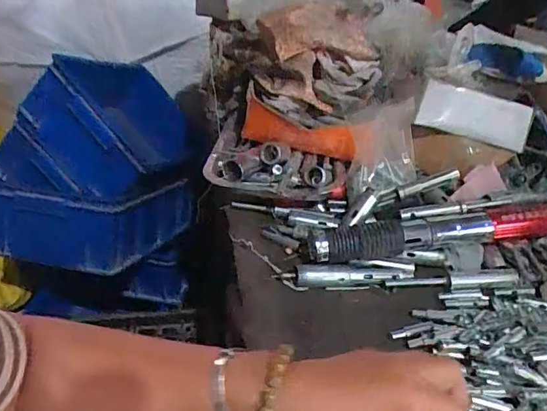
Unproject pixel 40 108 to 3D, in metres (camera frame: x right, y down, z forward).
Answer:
(-0.429, -0.178, 0.896)

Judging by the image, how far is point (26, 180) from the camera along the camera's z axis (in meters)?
0.899

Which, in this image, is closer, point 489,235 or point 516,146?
point 489,235

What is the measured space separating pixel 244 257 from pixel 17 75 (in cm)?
94.6

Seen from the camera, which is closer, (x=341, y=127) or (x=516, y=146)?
(x=341, y=127)

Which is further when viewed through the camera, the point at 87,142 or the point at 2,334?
the point at 87,142

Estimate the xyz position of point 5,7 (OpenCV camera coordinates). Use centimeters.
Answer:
(-65.2, -48.1, 118.7)

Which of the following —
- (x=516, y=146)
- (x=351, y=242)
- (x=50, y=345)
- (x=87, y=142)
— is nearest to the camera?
(x=50, y=345)

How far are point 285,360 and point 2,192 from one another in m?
0.769

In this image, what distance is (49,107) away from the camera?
892mm

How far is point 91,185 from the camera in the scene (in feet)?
2.858

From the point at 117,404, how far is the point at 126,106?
0.826 meters

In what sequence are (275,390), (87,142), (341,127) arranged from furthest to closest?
(87,142)
(341,127)
(275,390)

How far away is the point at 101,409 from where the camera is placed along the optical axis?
0.345m

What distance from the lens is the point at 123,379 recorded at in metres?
0.346

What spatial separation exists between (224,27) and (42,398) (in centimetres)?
54.1

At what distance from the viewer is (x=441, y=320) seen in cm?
50.2

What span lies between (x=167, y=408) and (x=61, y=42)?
105.5 centimetres

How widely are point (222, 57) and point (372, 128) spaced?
0.871 ft

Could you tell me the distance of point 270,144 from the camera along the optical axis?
0.614 meters

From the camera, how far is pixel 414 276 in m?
0.557

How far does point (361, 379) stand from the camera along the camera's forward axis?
1.101 ft

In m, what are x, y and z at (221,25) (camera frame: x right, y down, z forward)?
(-0.077, -0.267, 0.718)
